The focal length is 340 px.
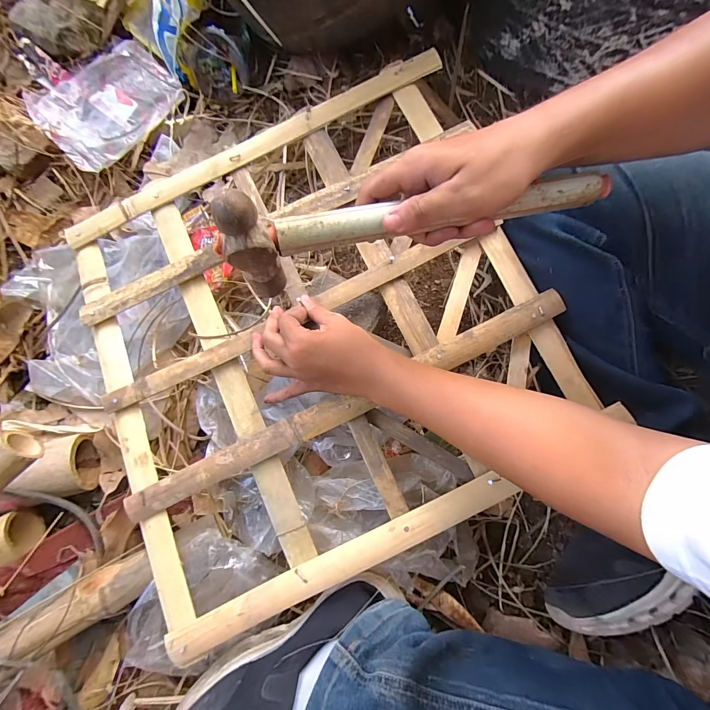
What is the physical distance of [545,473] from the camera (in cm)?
24.4

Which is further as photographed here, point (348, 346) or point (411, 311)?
point (411, 311)

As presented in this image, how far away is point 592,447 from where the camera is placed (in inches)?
9.51

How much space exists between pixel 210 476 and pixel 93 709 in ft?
0.923

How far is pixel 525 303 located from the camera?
0.379m

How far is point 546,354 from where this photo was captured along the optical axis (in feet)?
1.251

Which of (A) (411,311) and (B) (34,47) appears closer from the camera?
(A) (411,311)

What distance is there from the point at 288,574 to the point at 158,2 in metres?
0.769

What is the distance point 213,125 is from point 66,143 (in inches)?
9.12

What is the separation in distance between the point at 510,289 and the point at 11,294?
66.7 centimetres

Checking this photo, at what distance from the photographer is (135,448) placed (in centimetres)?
38.4

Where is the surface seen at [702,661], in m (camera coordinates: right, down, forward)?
(0.352, 0.310, 0.344)

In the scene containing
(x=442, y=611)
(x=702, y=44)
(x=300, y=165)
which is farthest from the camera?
(x=300, y=165)

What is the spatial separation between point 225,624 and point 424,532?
21.9 cm

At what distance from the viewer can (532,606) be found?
1.258 ft

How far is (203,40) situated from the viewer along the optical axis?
50.1 cm

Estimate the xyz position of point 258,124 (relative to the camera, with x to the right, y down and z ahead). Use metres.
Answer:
(-0.159, -0.377, 0.556)

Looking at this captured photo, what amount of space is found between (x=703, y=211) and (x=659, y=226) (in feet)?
0.108

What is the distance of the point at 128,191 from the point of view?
58.5 centimetres

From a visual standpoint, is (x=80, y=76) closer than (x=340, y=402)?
No

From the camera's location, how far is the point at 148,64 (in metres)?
0.562

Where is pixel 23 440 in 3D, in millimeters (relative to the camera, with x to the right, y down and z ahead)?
(-329, 85, 337)

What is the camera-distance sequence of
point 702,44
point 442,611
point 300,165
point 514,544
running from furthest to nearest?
1. point 300,165
2. point 514,544
3. point 442,611
4. point 702,44
